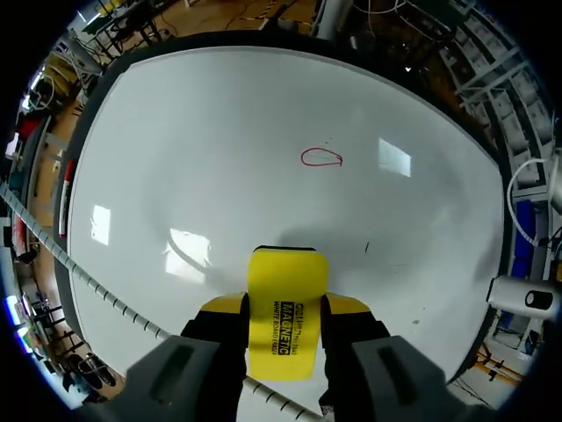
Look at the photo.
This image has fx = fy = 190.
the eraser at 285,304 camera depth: 9.9 cm
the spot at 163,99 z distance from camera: 16.6 cm
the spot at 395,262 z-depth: 17.1 cm
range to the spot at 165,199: 16.1 cm
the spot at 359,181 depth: 17.3 cm
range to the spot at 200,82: 17.0 cm
